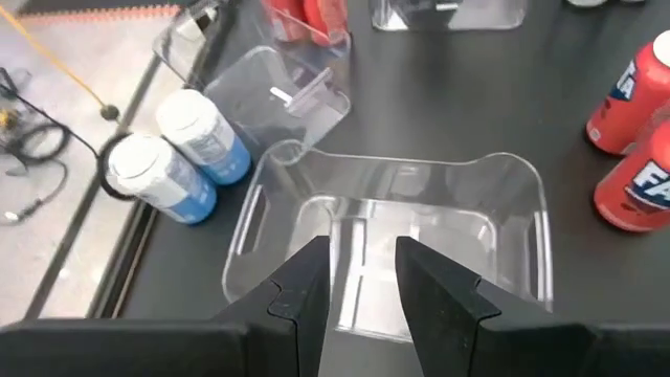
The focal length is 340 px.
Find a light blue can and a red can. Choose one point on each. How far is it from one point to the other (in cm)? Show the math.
Light blue can: at (196, 129), depth ≈ 36.4 cm
Red can: at (641, 90), depth ≈ 31.1 cm
Gap across the image ≈ 43.4 cm
Depth gap = 36.4 − 31.1 = 5.3 cm
Distance = √(gap across the image² + depth gap²) = √(43.4² + 5.3²) = 43.7 cm
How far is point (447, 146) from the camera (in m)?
0.43
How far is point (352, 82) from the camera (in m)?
0.51
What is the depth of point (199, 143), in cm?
37.5
